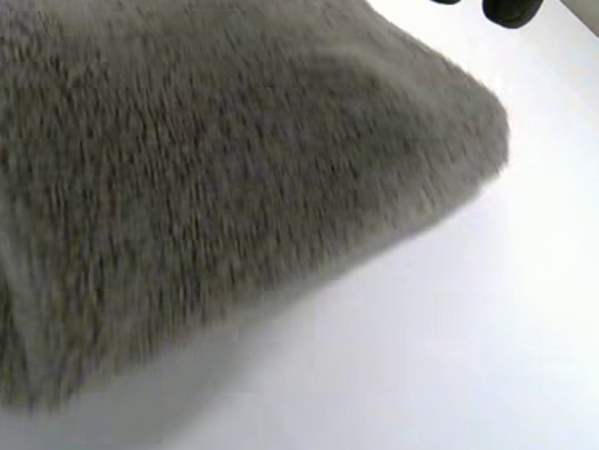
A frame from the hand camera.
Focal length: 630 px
Who's farther from the camera here, the surface at (577, 285) or the surface at (569, 51)? -> The surface at (569, 51).
The surface at (585, 331) is how far from the camera? A rough figure will do. -> 36 cm.
Range to the surface at (588, 50)? A rough figure will do. -> 55 cm.
Please give distance of the surface at (591, 285) from the surface at (588, 16). A rough figure will do. -> 33 cm.
Roughly how far is the surface at (585, 331) from the surface at (474, 37) in the actual scene? A rough figure will do. -> 23 cm.
